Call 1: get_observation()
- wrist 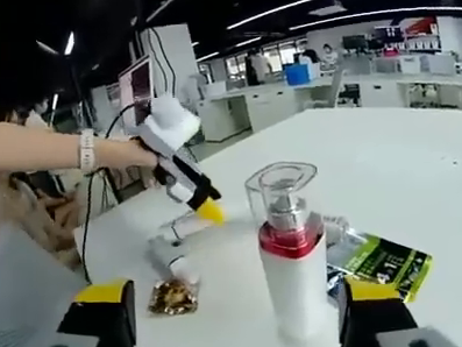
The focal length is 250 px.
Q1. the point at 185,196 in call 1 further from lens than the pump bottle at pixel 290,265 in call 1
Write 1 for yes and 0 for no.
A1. 1

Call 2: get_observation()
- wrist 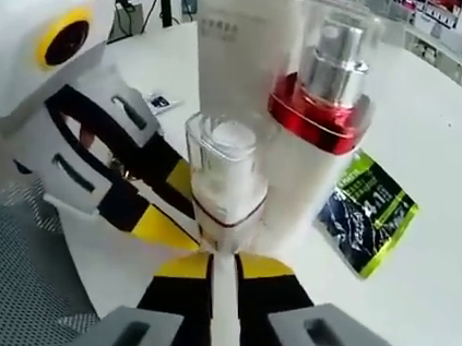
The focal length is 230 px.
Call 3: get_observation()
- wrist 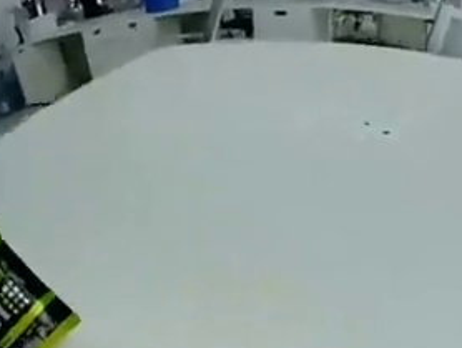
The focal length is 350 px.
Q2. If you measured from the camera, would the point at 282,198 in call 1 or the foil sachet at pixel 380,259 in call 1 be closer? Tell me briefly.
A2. That's the point at 282,198 in call 1.

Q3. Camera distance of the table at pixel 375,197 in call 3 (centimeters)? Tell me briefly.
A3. It's about 31.7 centimeters away.

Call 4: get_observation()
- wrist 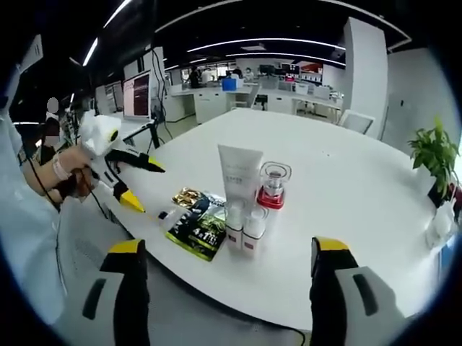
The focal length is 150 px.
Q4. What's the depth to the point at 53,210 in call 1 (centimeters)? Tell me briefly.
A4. 143.4 centimeters from the camera.

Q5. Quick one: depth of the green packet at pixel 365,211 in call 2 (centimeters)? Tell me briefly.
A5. Roughly 18.7 centimeters.

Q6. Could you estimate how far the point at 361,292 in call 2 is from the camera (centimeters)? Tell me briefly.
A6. About 14.4 centimeters from the camera.

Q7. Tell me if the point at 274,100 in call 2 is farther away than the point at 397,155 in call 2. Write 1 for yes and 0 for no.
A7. 0

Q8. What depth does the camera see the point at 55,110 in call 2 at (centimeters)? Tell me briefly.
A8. Approximately 9.4 centimeters.

